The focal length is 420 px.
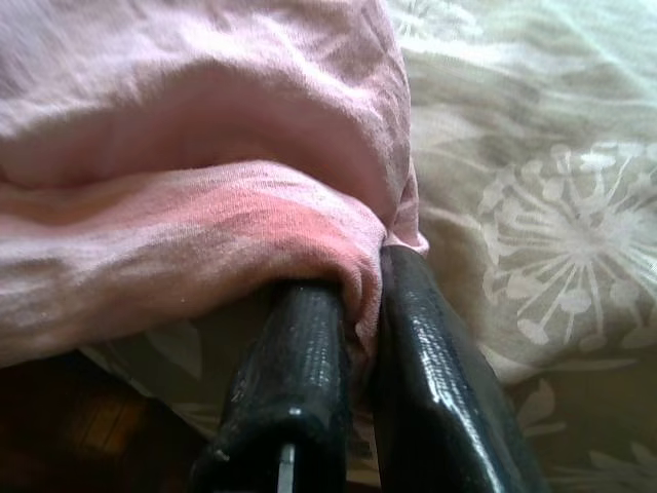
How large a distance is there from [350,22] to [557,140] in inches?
3.87

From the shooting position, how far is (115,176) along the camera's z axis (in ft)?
0.299

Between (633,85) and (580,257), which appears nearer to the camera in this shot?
(580,257)

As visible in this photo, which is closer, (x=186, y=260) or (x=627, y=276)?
(x=186, y=260)

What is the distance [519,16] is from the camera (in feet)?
0.595

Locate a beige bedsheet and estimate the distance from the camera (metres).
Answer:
[545, 204], 0.146 metres

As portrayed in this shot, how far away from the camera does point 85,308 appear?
7.6 centimetres

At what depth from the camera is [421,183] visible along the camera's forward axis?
0.481 ft

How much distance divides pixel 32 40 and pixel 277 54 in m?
0.053

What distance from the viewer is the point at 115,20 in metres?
0.093

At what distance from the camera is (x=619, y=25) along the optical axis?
18.7cm

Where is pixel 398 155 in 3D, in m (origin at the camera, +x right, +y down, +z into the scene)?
(0.020, -0.023, 0.108)

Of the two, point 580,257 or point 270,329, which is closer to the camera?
point 270,329

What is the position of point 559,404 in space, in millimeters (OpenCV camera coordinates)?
(86, 59, 147)

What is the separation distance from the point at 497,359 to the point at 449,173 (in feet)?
0.221

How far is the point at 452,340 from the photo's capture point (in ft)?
0.199

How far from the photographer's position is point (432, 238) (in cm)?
14.4

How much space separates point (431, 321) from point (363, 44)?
7.7 centimetres
